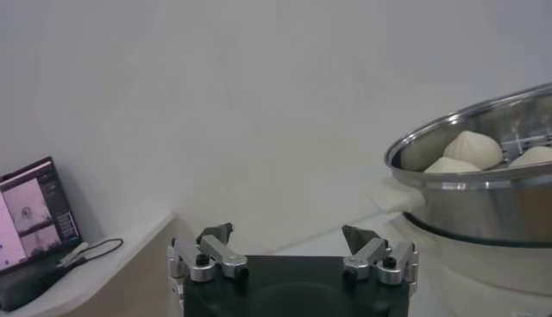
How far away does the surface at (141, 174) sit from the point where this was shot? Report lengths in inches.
I'd say 29.1 inches.
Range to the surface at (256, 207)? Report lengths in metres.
Close to 0.733 metres.
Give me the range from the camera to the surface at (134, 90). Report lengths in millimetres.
I'd say 702 millimetres.
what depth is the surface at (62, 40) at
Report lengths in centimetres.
I'd estimate 69.2 centimetres.
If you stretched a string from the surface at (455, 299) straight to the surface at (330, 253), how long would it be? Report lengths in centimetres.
I'd say 31.1 centimetres.
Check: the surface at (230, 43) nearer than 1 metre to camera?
Yes.
